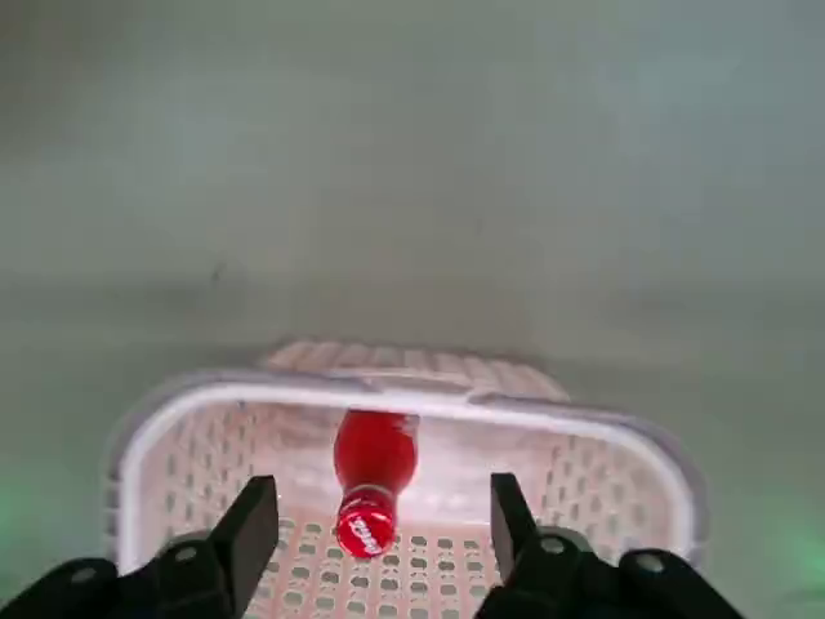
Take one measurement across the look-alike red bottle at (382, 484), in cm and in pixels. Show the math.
Physical size ~ 3.9 cm
Opposite edges: (340, 483), (406, 485)
Size in the image = sqrt((406 - 340)**2 + (485 - 483)**2) = 66 px
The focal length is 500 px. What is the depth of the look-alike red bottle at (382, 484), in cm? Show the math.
Depth = focal length * physical size / size in the image = 500 * 3.9 / 66 = 29.5 cm
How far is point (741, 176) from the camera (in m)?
0.371
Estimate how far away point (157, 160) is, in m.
0.372
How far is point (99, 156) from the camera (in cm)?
37.1
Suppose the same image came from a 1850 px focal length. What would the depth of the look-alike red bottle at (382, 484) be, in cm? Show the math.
Depth = focal length * physical size / size in the image = 1850 * 3.9 / 66 = 109.3 cm
